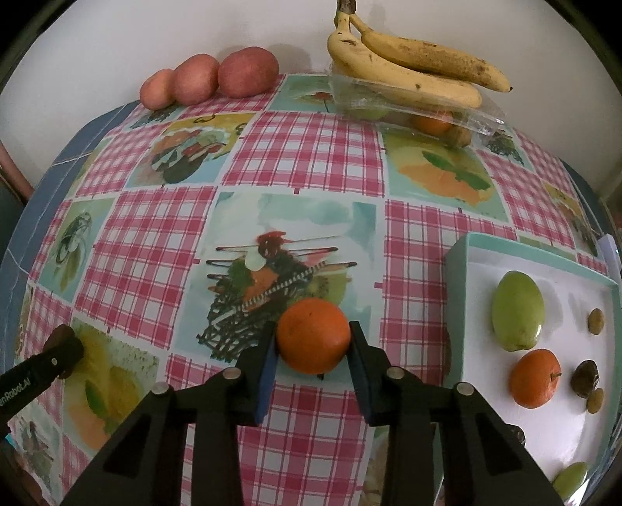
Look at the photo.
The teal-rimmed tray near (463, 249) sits 11.0 centimetres from the camera.
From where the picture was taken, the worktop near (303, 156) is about 17.5 centimetres away.
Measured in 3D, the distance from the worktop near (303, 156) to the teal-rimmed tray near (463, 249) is 13.4 centimetres.
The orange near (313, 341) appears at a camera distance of 9.2 centimetres.
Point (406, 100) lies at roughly 15.5 centimetres from the camera.
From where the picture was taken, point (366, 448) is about 9.8 centimetres away.
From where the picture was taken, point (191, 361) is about 11.9 centimetres away.
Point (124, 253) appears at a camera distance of 14.9 centimetres.
